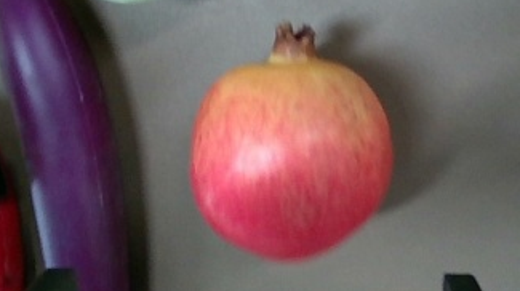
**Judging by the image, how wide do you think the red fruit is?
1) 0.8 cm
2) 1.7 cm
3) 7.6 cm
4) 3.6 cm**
3

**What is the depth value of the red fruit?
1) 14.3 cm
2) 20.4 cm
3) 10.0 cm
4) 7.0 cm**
2

